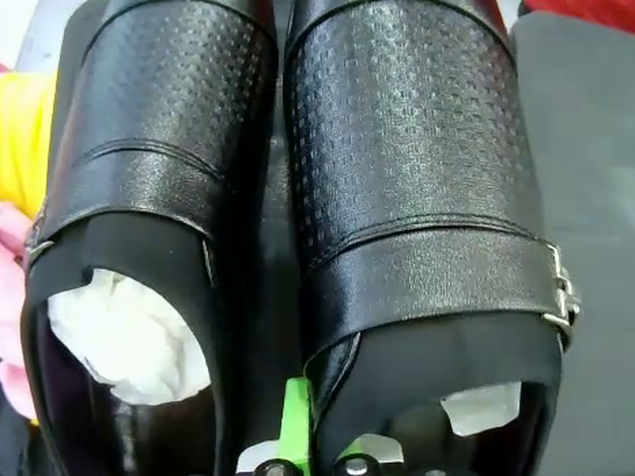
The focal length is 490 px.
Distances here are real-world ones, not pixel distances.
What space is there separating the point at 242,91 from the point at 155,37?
0.123 feet

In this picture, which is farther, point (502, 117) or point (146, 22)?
point (146, 22)

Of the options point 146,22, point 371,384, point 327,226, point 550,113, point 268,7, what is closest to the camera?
point 371,384

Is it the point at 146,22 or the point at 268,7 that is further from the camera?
the point at 268,7

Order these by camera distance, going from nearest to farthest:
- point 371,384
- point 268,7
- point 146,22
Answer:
point 371,384
point 146,22
point 268,7

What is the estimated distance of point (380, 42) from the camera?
0.465 feet

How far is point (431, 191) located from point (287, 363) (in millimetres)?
119

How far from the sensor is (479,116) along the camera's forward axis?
5.25 inches

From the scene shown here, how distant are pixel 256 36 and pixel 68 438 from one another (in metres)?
0.161

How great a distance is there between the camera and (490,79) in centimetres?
14.0

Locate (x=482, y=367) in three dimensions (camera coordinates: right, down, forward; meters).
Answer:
(0.038, 0.030, 0.107)

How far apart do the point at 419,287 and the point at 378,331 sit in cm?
1.4

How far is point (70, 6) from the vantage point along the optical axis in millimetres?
1459

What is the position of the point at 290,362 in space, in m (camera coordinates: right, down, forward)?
(-0.012, 0.055, 0.212)

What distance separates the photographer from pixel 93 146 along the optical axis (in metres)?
0.138

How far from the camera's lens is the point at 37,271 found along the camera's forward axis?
129mm

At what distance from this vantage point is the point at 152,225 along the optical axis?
4.96 inches

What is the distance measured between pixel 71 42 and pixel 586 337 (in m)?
0.287

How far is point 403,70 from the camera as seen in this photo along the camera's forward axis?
0.137 metres

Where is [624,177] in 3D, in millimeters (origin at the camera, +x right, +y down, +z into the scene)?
(157, -34, 218)

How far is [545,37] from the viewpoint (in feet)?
0.715

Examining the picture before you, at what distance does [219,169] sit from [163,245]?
0.108ft

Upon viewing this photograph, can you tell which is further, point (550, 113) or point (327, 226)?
point (550, 113)
